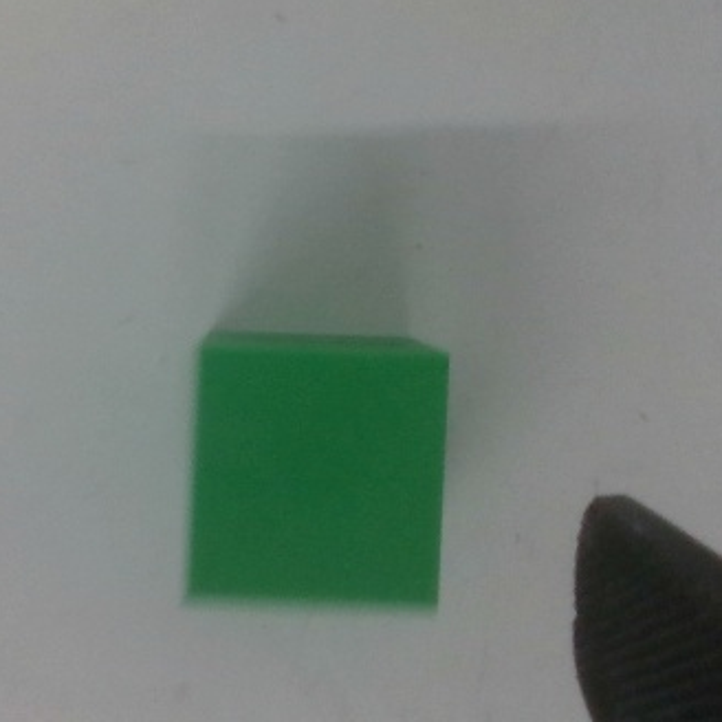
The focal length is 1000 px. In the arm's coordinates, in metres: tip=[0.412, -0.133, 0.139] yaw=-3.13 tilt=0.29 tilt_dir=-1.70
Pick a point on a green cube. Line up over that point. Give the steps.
Green cube: pixel (322, 406)
Going straight down, the gripper lands at: (243, 453)
Offset right in the image: about 0.016 m
Offset up in the image: about 0.009 m
Image right, in the arm's axes = (cos(yaw), sin(yaw)) = (cos(-3.13), sin(-3.13)) = (-1.000, -0.012)
Image up, in the arm's axes = (-sin(yaw), cos(yaw)) = (0.012, -1.000)
Move = offset right * image right + offset up * image up = 0.016 * (-1.000, -0.012) + 0.009 * (0.012, -1.000) = (-0.016, -0.009) m
New position = tip + move = (0.412, -0.133) + (-0.016, -0.009) = (0.396, -0.142) m
Length of the move = sqrt((-0.016)^2 + (-0.009)^2) = 0.018 m
Lined up to begin with (within 0.02 m)? 0.018 < 0.02, so yes
